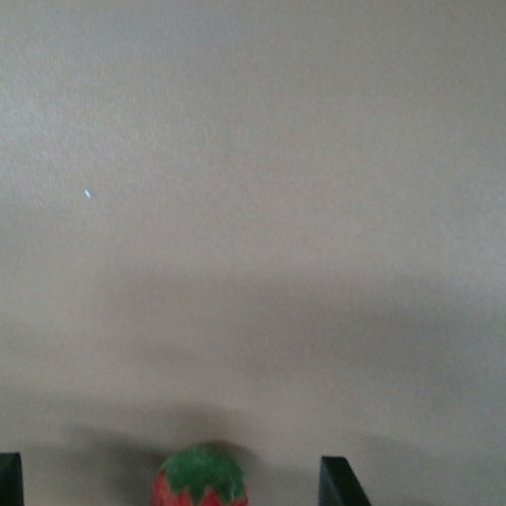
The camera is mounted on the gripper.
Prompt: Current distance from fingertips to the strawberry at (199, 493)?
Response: About 1.1 centimeters from the strawberry at (199, 493).

